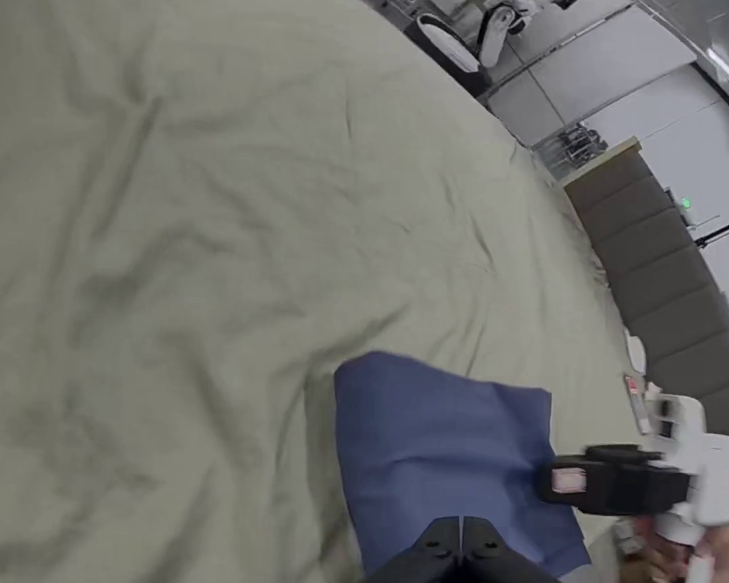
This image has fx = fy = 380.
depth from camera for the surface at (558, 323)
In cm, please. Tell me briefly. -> The surface at (558, 323) is at a depth of 58.5 centimetres.
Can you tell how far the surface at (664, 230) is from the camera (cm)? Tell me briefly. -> Looking through the camera, the surface at (664, 230) is about 101.3 centimetres away.
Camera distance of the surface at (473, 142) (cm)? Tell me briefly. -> The camera is separated from the surface at (473, 142) by 74.1 centimetres.
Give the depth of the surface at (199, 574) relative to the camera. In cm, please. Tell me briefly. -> The surface at (199, 574) has a depth from the camera of 12.6 centimetres.
